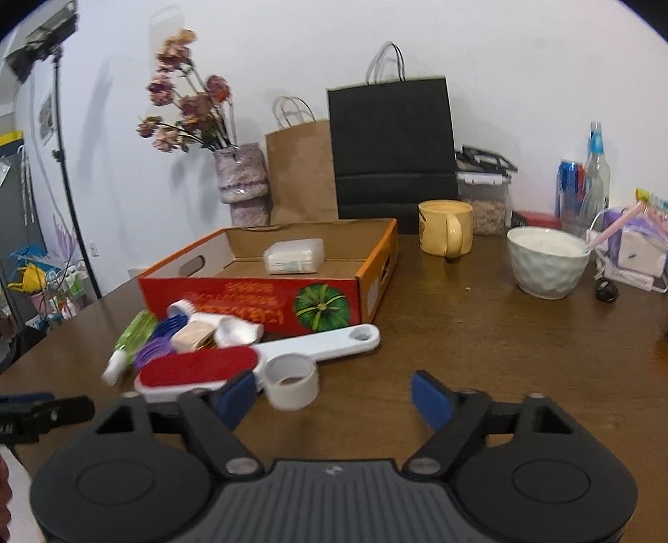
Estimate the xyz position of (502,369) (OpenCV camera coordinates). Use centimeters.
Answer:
(14.8, 5.9, 24.2)

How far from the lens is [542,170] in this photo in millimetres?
536

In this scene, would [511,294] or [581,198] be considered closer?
[511,294]

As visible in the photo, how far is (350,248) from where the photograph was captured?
0.500 metres

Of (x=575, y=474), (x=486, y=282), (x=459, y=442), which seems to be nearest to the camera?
(x=575, y=474)

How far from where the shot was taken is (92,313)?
474mm

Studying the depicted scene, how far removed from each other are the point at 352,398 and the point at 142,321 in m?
0.295

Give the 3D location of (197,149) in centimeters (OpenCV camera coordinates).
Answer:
(-44.7, -49.3, 85.0)

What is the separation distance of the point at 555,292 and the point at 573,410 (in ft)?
0.597

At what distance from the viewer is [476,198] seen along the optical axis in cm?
54.1

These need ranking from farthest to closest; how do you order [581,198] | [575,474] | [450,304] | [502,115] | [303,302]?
[502,115], [581,198], [450,304], [303,302], [575,474]

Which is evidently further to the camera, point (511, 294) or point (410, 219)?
point (410, 219)

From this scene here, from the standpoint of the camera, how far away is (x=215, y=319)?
1.071ft

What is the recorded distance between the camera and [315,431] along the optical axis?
216mm

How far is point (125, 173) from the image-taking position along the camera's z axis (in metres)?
1.020

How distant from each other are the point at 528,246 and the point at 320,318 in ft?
0.980

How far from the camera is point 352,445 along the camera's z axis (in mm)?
201

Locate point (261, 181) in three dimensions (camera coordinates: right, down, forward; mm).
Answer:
(-190, -310, 744)

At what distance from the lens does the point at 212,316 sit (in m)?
0.334

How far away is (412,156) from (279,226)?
0.946ft

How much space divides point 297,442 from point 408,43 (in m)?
0.768

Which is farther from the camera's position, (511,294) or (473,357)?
(511,294)

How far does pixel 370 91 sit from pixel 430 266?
0.376 meters
